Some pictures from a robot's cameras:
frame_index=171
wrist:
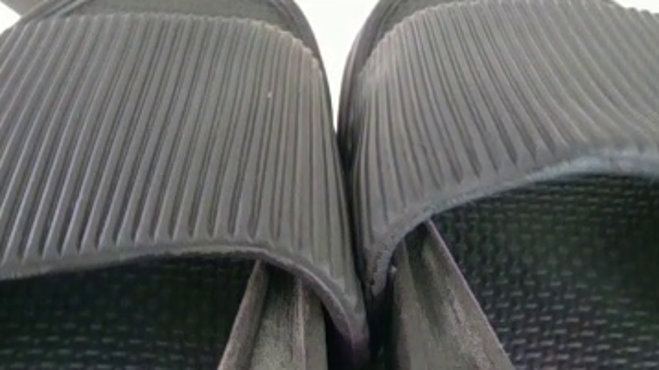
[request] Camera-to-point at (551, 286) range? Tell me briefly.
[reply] Approximately 4.5 inches.
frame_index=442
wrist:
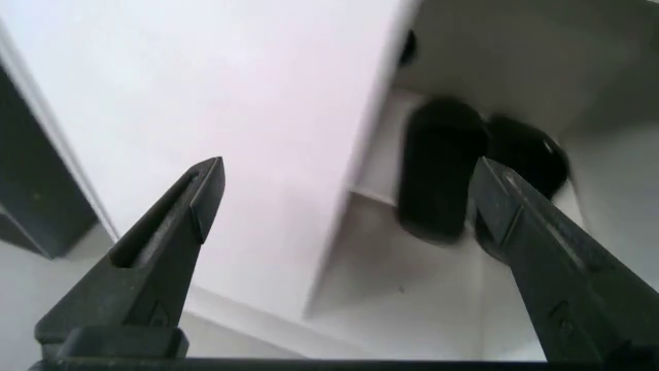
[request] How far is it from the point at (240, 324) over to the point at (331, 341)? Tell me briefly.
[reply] 4.1 inches or so.
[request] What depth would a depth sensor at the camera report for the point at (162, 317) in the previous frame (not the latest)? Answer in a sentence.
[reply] I'd estimate 4.2 inches.
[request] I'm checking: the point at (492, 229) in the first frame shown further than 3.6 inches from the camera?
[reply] yes
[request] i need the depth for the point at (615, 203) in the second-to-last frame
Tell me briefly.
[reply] About 4.8 inches.
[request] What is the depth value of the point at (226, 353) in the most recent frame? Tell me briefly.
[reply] Maybe 14.6 inches.
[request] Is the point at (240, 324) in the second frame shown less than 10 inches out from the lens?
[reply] no
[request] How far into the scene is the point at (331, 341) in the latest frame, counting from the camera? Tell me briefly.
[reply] About 14.9 inches.
